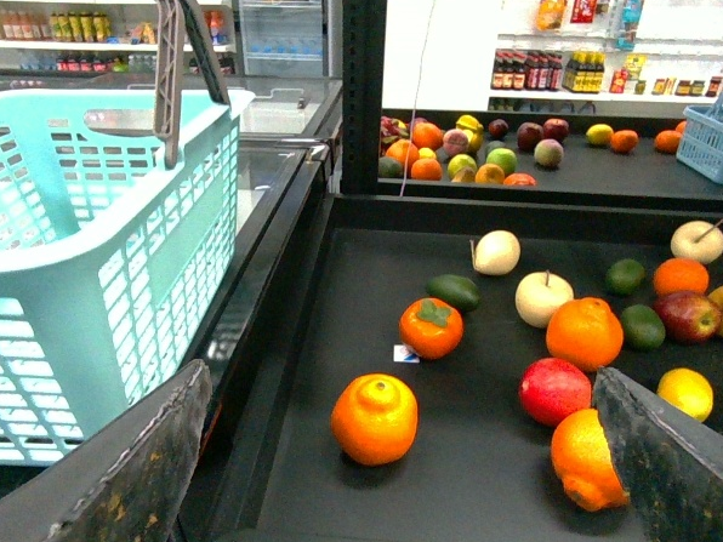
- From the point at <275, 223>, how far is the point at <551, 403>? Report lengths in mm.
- 415 millimetres.
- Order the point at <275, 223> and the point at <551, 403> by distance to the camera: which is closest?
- The point at <551, 403>.
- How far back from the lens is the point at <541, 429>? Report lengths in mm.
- 560 millimetres.
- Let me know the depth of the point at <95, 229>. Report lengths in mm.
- 245 millimetres.
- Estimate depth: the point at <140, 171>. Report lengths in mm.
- 533 millimetres.
